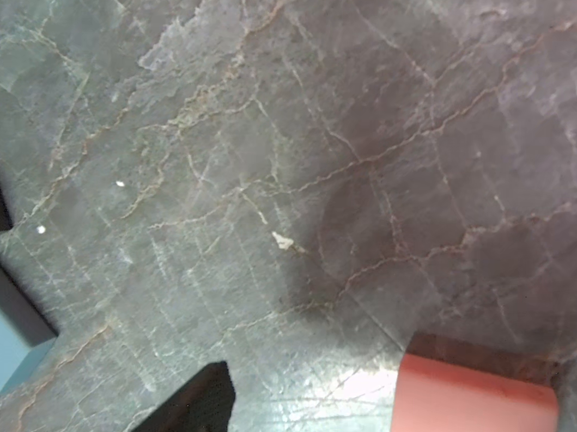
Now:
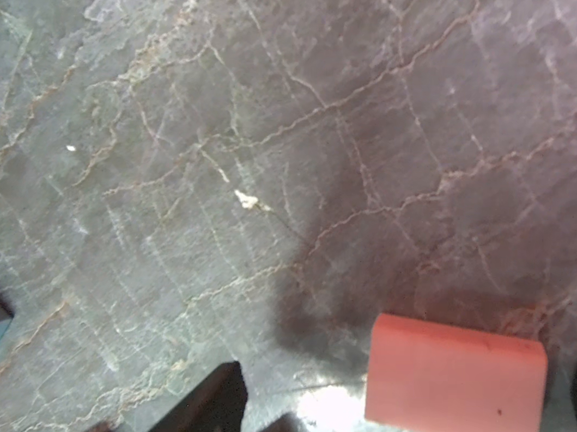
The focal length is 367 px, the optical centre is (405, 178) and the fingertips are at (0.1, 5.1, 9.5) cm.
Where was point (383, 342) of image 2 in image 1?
[406, 380]
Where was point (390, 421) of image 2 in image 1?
out of view
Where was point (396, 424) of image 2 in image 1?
out of view
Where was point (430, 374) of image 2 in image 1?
[449, 412]
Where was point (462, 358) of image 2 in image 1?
[480, 399]
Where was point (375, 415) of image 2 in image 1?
out of view
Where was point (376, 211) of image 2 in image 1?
[404, 259]
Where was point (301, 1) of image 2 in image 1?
[342, 64]
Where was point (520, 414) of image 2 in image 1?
out of view
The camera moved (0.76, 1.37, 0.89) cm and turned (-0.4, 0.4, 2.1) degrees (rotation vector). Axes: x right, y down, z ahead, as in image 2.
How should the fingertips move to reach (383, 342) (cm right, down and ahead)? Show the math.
Same point in image 1: (406, 380)
Lens distortion: small
Corrected for the turn = (406, 380) rotated by (0.4, -0.4, -2.1) degrees = (411, 377)
Disparity in y = 377 - 342 = 35 px
Pixels from centre = 377 - 178 = 199 px
Depth = (focal length * move down - pixels from centre * move ahead) / disparity = (367 * 1.37 - 199 * 0.89) / 35 = (502.79 - 177.11) / 35 = 325.68 / 35 = 9.3 cm
Right of the camera ~ -0.6 cm
Down from the camera ~ 3.9 cm
Offset = (right, down, depth) - fingertips = (-0.6, 3.9, 9.3) - (0.1, 5.1, 9.5) = (-0.7, -1.2, -0.2) cm
Is that point where the fingertips would close? maybe
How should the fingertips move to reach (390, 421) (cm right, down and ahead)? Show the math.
Same point in image 1: out of view, so can't triangulate
Depth by eye ~ 9.7 cm
Right of the camera ~ -0.4 cm
Down from the camera ~ 6.0 cm
Offset = (right, down, depth) - fingertips = (-0.4, 6.0, 9.7) - (0.1, 5.1, 9.5) = (-0.5, 0.9, 0.2) cm
Is that point where the fingertips would close? yes
